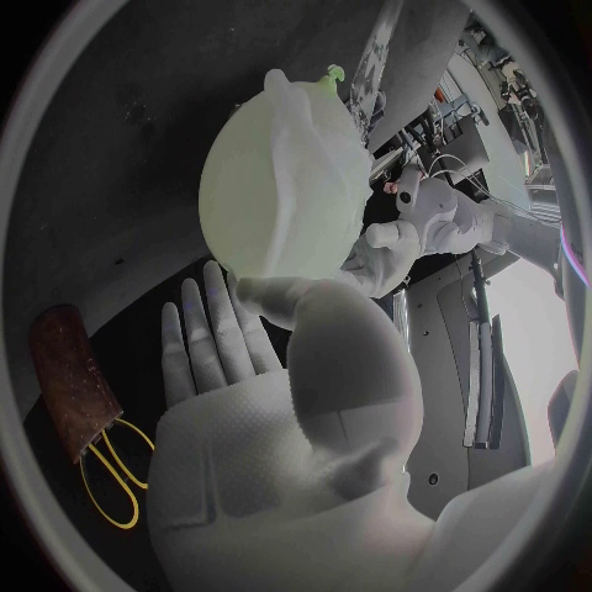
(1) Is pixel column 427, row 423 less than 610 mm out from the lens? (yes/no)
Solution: no
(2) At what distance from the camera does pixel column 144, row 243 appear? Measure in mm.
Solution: about 144 mm
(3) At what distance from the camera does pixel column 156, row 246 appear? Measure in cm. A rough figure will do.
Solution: about 16 cm
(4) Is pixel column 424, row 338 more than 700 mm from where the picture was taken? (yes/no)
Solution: yes
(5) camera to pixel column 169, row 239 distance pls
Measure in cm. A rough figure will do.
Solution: about 18 cm
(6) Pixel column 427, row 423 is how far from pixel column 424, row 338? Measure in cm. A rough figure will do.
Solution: about 90 cm
